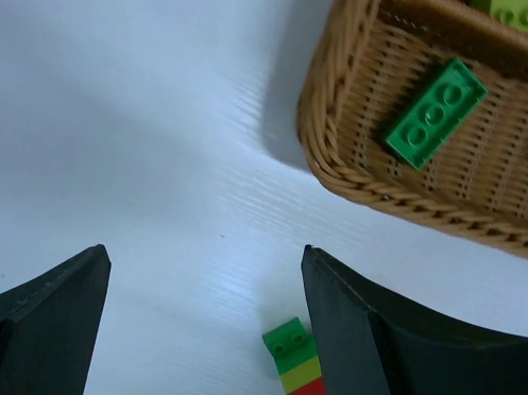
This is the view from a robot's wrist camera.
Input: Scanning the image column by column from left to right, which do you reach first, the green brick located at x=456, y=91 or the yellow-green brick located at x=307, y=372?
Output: The yellow-green brick
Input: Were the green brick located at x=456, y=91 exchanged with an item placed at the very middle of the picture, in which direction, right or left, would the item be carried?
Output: Right
